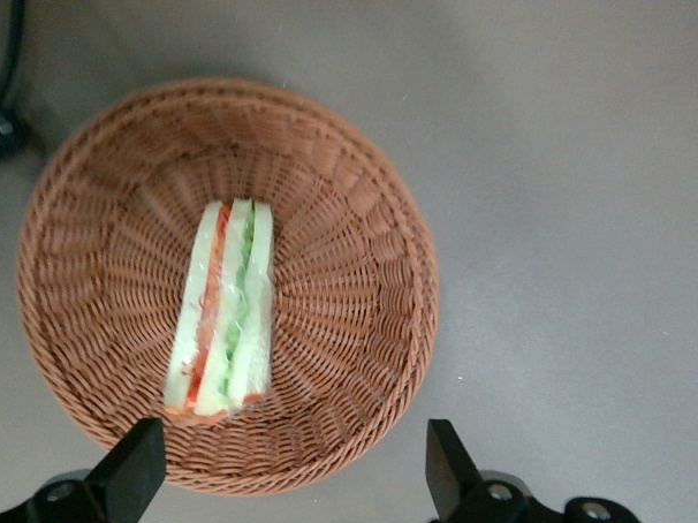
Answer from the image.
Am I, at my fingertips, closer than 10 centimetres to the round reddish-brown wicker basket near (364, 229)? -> No.
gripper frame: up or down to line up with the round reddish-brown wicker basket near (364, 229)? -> Up.
